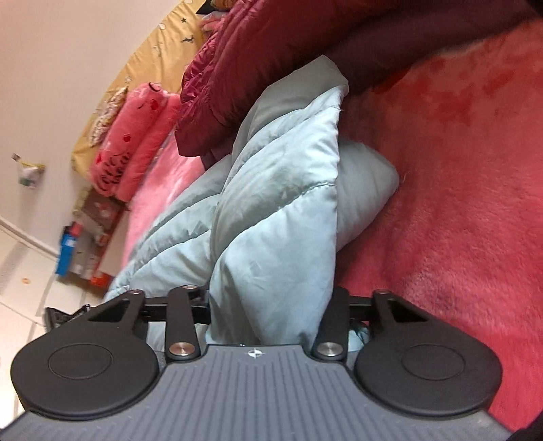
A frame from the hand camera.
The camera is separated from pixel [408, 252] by 15.4 cm.
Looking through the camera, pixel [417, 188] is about 16.2 cm away.
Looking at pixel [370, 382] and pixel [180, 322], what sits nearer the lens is pixel [370, 382].
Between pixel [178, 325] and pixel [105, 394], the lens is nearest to pixel [105, 394].
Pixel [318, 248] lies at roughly 8.4 cm from the camera.
